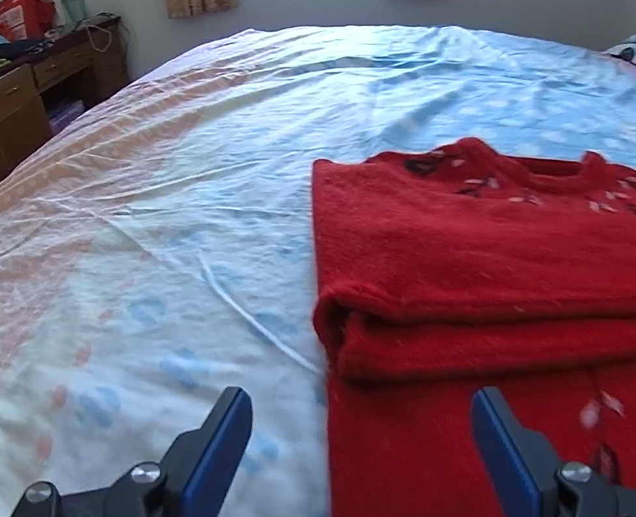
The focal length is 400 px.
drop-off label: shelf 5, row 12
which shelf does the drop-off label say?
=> The label says shelf 5.
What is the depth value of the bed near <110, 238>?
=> about 29.9 centimetres
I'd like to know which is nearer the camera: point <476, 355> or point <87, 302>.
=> point <476, 355>
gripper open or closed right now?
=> open
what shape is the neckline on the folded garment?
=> It's a shallow rounded curve.
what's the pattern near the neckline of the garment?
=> small leaf-like shapes, pale and dark
